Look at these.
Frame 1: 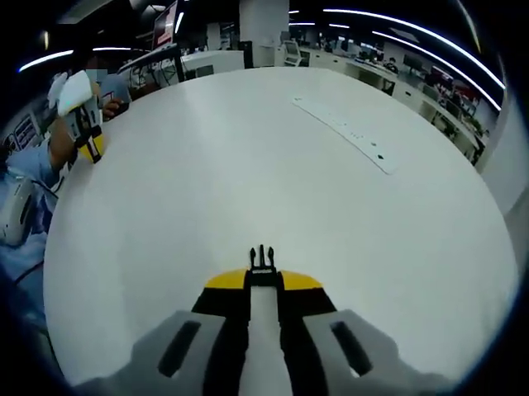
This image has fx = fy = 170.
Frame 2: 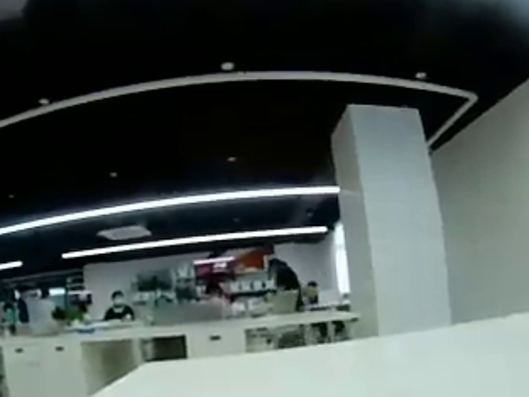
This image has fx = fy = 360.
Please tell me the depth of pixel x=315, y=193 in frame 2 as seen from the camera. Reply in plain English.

Roughly 454.0 centimeters.

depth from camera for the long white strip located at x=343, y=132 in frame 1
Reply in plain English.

That's 25.5 centimeters.

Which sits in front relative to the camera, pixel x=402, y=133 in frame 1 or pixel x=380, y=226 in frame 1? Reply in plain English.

Pixel x=380, y=226 in frame 1 is closest.

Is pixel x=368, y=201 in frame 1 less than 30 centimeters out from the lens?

Yes

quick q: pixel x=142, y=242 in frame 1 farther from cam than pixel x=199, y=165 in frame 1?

No

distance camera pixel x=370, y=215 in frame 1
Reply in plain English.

Approximately 15.6 centimeters.

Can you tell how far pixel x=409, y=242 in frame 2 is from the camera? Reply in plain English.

That's 260.3 centimeters.

